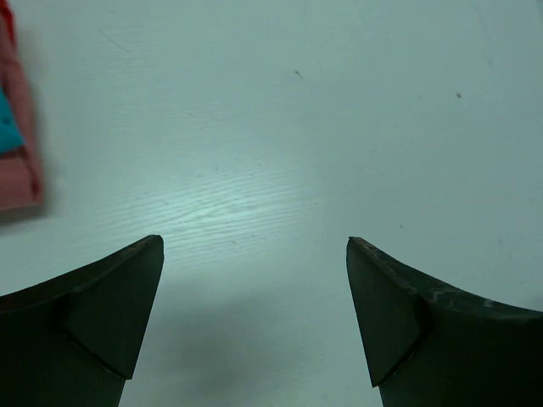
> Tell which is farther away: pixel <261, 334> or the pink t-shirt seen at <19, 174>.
pixel <261, 334>
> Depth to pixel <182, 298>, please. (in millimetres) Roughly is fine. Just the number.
296
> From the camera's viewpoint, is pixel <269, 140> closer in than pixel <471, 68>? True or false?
true
